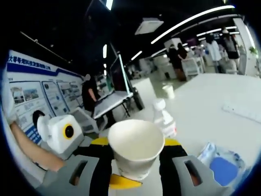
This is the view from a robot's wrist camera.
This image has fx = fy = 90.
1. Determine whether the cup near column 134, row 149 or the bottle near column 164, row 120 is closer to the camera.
cup
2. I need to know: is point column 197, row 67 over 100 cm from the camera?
Yep.
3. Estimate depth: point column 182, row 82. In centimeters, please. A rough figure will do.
301
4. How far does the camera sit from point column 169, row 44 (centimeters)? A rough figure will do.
371
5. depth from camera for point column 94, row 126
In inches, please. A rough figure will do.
54
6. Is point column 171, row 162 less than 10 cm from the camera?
Yep.
